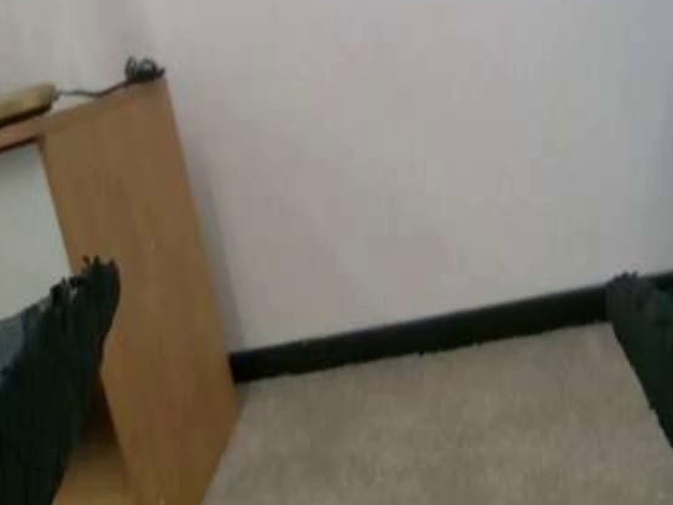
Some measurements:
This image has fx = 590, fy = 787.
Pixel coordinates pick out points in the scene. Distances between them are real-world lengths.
The vector from pixel (x=340, y=270) to pixel (x=191, y=234) has a length of 10 in.
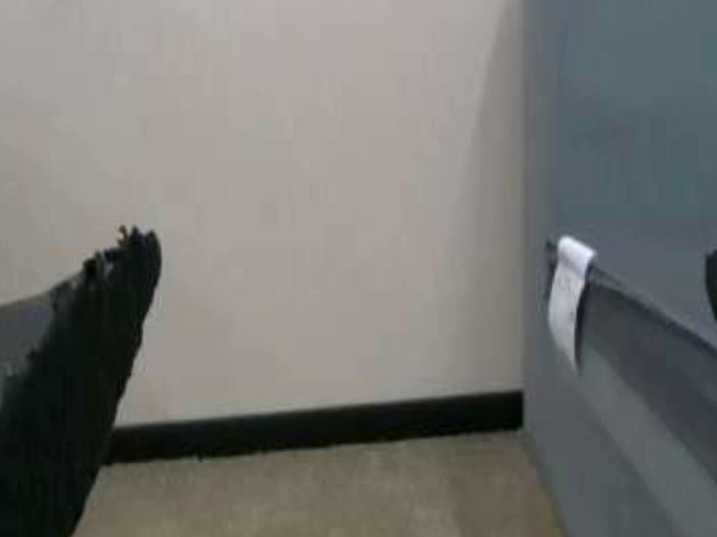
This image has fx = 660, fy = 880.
The vector from pixel (x=627, y=72) to pixel (x=227, y=107) has a length of 22 in.
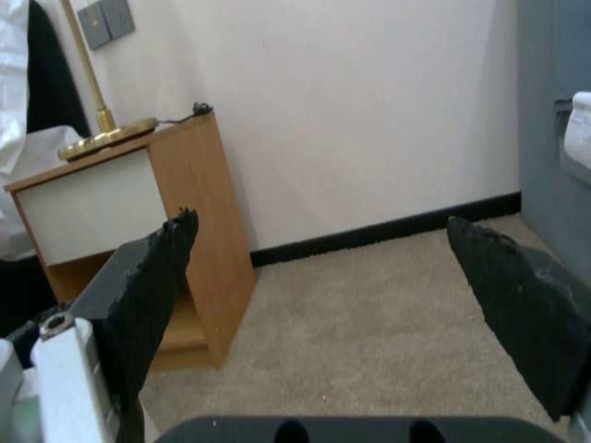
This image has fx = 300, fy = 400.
The vector from pixel (x=324, y=239) to pixel (x=406, y=325) has a length of 16 in.
